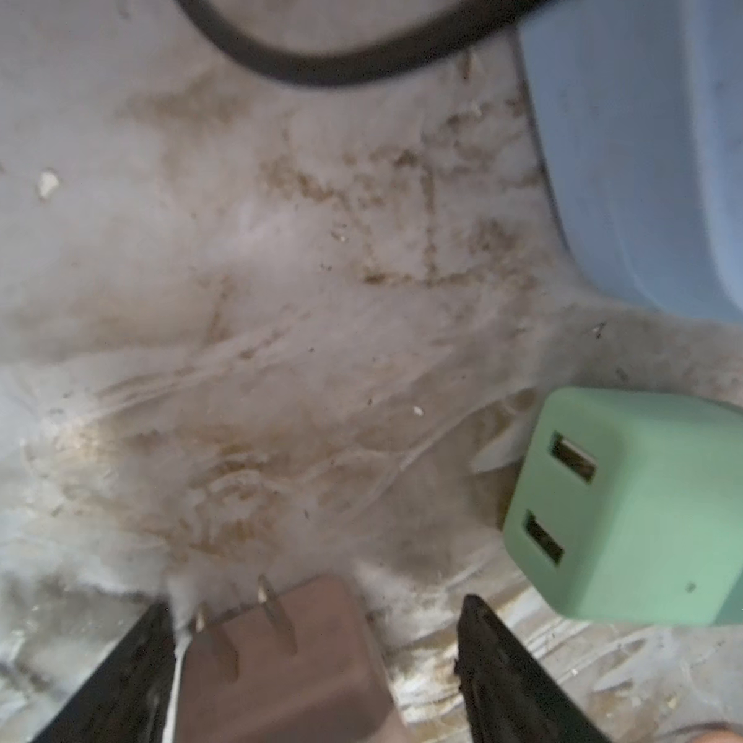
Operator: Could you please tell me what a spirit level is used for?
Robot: A spirit level is used to check whether a surface is perfectly horizontal or vertical.
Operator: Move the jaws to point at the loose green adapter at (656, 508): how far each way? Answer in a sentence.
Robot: You point straight at the loose green adapter at (656, 508) after moving 60 mm right and 38 mm up.
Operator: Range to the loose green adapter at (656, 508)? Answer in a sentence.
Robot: The loose green adapter at (656, 508) appears at a camera distance of 72 mm.
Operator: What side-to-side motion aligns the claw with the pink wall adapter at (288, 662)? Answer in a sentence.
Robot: To line the gripper up with the pink wall adapter at (288, 662), it needs to move 4 mm left.
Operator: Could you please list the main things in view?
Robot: Pink adapter, green adapter, black cable, blue object, gripper fingers
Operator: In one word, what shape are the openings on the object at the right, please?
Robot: Rectangular
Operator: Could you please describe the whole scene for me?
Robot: A pink power adapter with two metal prongs sits between two dark gripper fingers on a pale, brown-stained surface. A green adapter with two ports lies to the right, below part of a smooth blue object. A black cable curves across the top, and a small piece of something orange shows at the bottom right corner.
